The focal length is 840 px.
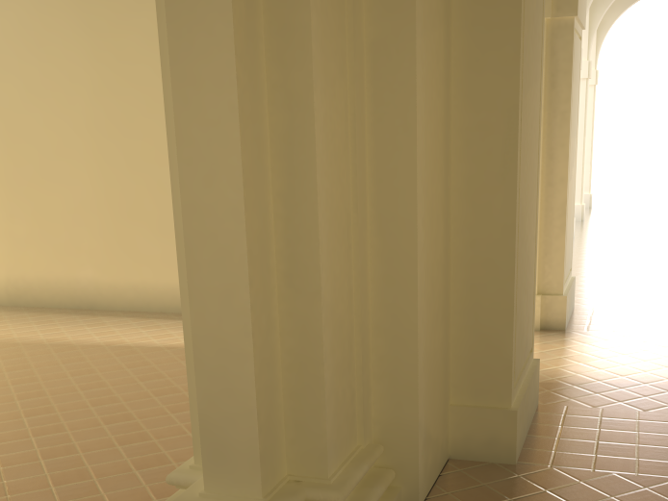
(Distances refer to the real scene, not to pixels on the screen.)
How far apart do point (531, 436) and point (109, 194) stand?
7655 mm

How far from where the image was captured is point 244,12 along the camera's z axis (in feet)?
13.8

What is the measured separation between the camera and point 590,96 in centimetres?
2573

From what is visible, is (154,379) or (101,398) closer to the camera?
(101,398)

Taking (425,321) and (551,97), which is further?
(551,97)

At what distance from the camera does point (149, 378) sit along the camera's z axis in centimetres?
871

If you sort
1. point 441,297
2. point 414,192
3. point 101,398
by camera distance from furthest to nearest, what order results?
1. point 101,398
2. point 441,297
3. point 414,192

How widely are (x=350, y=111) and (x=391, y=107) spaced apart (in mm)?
275

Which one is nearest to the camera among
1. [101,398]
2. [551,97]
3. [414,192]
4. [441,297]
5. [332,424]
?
[332,424]

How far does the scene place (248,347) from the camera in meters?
4.32

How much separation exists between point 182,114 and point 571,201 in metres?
7.51

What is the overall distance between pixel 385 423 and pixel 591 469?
1700 millimetres

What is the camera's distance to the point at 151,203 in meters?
12.0

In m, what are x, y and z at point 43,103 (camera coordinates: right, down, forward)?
(-4.08, -2.03, 12.32)

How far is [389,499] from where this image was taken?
16.9ft

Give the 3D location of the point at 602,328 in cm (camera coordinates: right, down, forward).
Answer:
(329, 96, 1028)

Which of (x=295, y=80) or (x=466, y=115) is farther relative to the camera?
(x=466, y=115)

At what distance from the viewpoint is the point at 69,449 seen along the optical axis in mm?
6676

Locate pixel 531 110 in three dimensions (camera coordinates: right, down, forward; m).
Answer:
(1.47, -1.02, 6.45)

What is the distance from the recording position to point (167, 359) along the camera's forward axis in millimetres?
9478

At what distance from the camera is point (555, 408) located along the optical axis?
7.31m

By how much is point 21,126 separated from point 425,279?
8.97 m

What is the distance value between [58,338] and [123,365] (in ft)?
6.29
